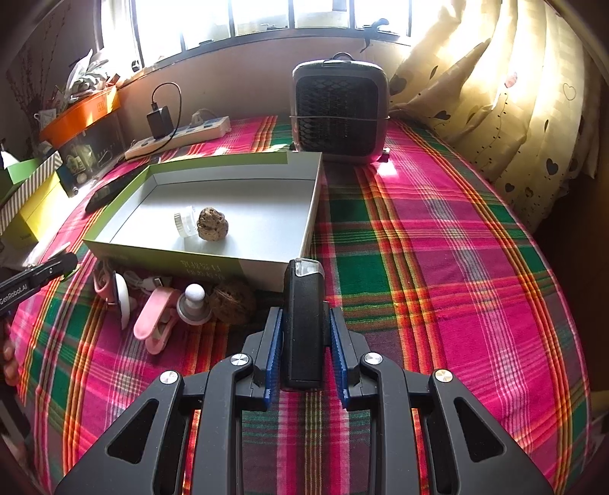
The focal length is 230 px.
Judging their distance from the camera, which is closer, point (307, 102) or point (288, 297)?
point (288, 297)

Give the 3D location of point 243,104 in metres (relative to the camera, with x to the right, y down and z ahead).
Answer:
(-0.145, -0.370, 0.478)

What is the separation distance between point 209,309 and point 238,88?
21.28 inches

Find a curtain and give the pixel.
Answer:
(495,99)

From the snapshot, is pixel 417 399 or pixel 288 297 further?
pixel 288 297

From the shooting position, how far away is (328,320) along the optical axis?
4.35 inches

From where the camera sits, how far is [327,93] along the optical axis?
0.21m

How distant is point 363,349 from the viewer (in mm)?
84

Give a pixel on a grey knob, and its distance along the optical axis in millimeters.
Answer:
(194, 305), 137 millimeters

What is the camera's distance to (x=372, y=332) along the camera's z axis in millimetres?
140

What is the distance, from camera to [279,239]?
7.75 inches

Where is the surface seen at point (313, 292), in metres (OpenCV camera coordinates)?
(0.005, 0.018, 0.113)

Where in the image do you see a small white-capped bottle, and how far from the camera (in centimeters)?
(185,222), 18.8 centimeters

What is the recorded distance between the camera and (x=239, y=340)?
141 millimetres

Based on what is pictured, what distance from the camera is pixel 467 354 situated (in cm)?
12.0

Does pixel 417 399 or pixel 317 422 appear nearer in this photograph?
pixel 417 399

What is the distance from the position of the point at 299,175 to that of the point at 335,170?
0.05 meters

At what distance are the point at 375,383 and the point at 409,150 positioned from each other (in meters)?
0.36

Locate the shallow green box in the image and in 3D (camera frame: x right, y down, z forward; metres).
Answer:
[152,259], at (-0.120, 0.003, 0.160)

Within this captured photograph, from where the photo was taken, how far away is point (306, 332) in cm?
10.1

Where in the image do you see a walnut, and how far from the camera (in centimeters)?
(212,225), 18.1 centimeters

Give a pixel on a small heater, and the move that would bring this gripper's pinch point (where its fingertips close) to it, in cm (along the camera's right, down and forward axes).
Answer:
[341,110], offset (4.2, -19.8, 9.6)

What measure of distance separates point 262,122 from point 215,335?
0.45 metres
